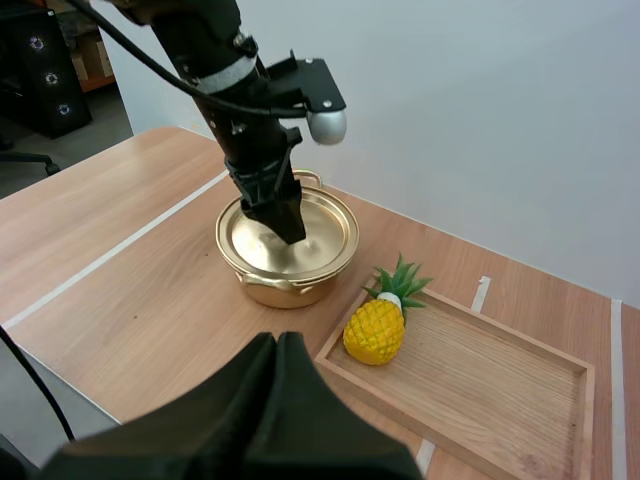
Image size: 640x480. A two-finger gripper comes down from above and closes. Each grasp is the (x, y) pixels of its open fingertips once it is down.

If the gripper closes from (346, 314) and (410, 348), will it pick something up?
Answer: Yes

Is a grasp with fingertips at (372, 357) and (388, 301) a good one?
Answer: No

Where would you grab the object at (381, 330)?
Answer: [[352, 292], [408, 321]]

